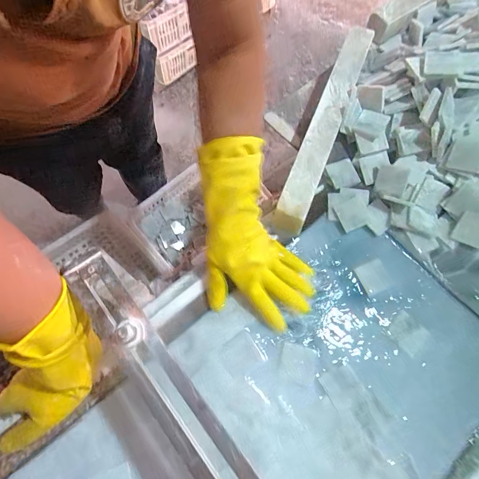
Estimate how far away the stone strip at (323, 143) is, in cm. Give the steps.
Edge pixels: (366, 29), (280, 235)
Real size ≈ 39.6 cm
Size in the image = sqrt((366 - 280)^2 + (235 - 29)^2) = 223 px
Focal length ≈ 310 px
Distance from the camera = focal length * real size / size in the image = 310 * 39.6 / 223 = 55.0 cm
